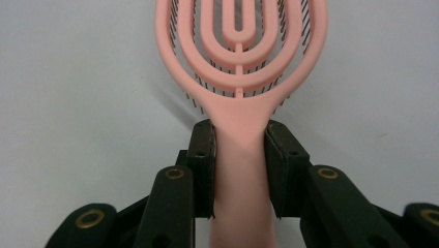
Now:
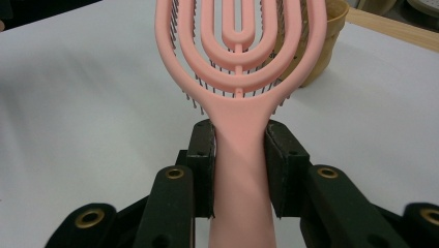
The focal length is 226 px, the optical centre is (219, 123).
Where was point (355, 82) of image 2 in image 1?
out of view
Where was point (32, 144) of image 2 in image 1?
out of view
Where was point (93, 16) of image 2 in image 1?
out of view
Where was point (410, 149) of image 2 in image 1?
[386, 37]
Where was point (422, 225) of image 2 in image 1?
on the gripper
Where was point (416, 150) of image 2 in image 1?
[394, 38]
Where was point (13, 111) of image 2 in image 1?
out of view
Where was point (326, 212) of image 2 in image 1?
on the gripper
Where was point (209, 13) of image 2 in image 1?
moved
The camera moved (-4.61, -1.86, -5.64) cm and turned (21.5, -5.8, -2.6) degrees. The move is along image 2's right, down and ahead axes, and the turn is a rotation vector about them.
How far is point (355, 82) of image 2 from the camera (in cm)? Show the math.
Match in image 1: out of view, so can't triangulate
Depth ≈ 25.7 cm
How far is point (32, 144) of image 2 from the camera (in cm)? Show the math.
Match in image 1: out of view, so can't triangulate
Depth ≈ 22.8 cm
